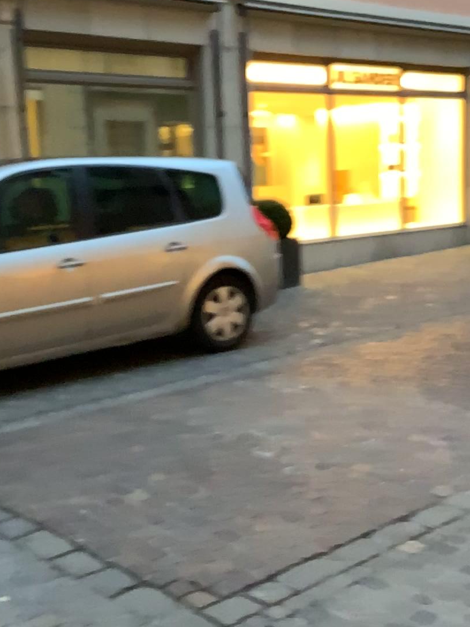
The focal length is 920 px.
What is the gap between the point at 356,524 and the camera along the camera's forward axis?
3.67 m

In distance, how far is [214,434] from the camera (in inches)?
192

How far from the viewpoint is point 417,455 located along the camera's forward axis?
4.45m

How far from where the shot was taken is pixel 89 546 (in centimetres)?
354

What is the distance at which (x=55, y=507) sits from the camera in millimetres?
3959

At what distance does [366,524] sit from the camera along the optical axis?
366 centimetres

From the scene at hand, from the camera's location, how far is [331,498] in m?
3.95
